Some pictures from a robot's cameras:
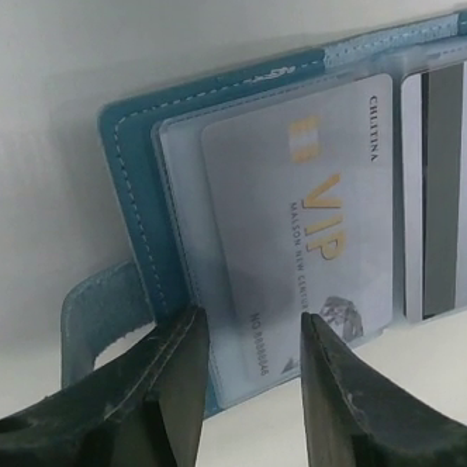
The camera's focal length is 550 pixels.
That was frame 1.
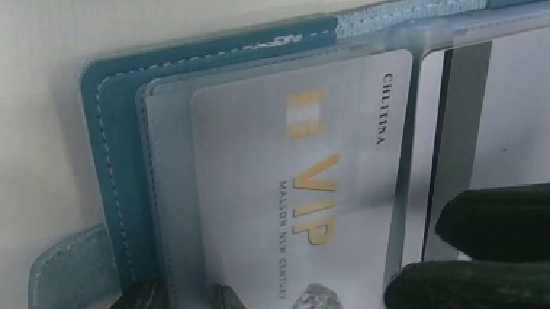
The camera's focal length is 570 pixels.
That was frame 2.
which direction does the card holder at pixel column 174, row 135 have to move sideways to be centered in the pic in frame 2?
right
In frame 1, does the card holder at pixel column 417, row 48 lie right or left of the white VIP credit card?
right
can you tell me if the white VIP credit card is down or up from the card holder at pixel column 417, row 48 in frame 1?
down
